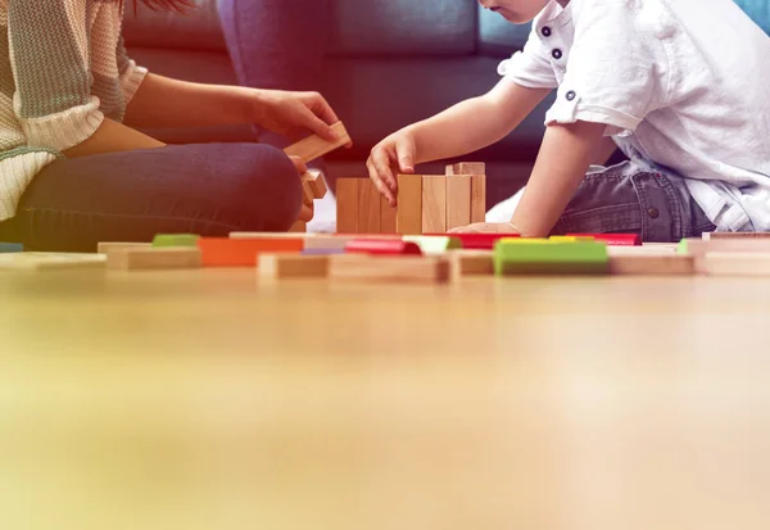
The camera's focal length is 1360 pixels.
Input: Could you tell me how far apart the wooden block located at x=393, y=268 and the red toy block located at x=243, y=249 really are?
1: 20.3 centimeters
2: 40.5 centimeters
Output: 1: 20.3 centimeters
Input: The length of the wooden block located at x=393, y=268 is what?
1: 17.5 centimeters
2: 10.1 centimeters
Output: 2: 10.1 centimeters
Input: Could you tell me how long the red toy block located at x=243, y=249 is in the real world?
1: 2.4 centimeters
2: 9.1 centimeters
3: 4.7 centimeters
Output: 2: 9.1 centimeters
